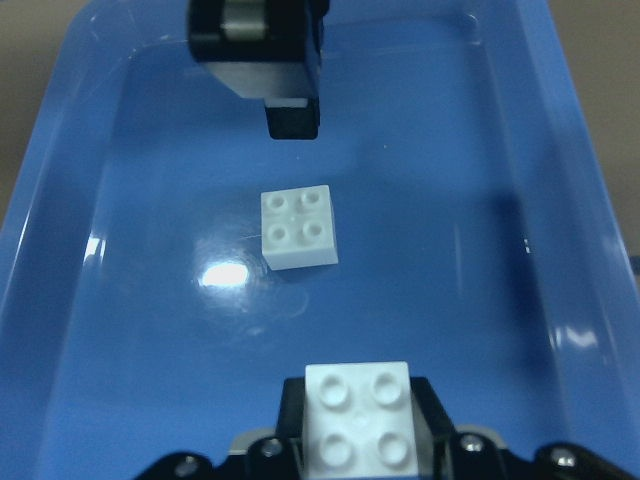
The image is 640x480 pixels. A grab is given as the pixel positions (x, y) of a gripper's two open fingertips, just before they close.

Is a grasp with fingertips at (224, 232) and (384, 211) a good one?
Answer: Yes

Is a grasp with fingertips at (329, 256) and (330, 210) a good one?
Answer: No

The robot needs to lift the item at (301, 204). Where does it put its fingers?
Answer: [[248, 243], [359, 227]]

